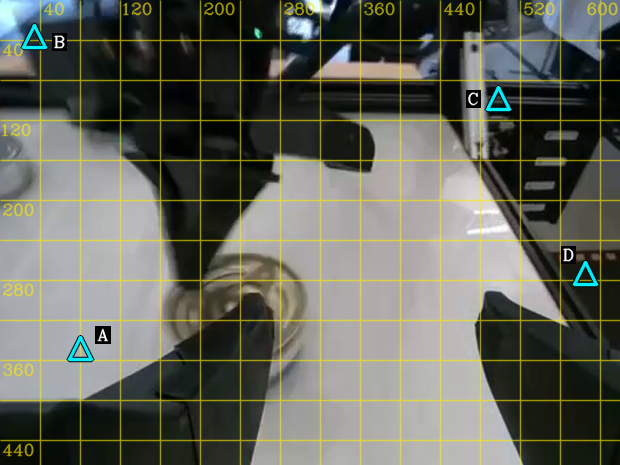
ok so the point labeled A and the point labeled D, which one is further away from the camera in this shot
point labeled D
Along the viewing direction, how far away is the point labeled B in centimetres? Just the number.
17.5
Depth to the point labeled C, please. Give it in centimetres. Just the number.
55.8
